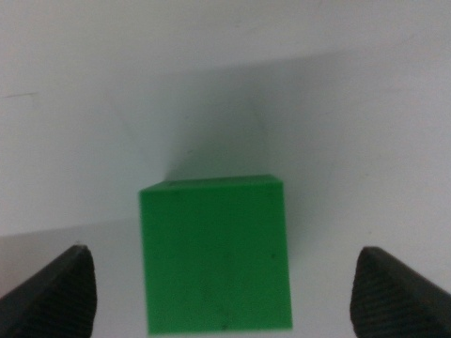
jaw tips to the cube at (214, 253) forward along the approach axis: 2.4 cm
